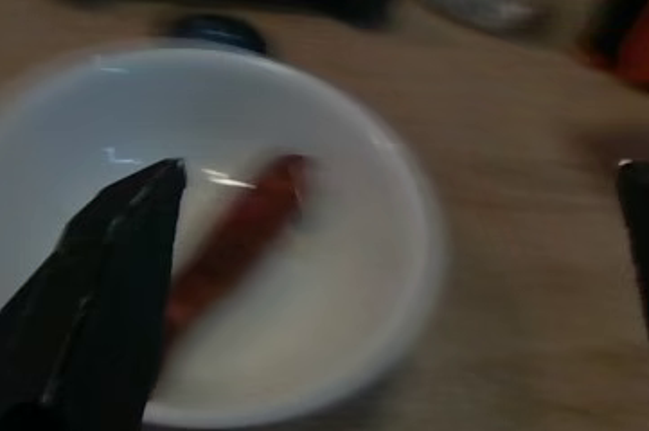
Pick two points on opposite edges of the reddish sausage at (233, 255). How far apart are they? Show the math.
True size ≈ 2.0 cm
Edges: (208, 232), (251, 271)
Size in the image = √((251 − 208)² + (271 − 232)²) = 58 px
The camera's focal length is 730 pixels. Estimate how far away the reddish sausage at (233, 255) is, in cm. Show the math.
Distance from the camera = focal length × true size ÷ size in the image = 730 × 2.0 ÷ 58 = 25.2 cm
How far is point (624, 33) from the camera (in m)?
0.460
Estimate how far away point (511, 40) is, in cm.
46.1
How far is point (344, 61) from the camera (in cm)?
39.0
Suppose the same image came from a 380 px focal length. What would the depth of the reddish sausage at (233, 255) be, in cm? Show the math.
Distance from the camera = focal length × true size ÷ size in the image = 380 × 2.0 ÷ 58 = 13.1 cm
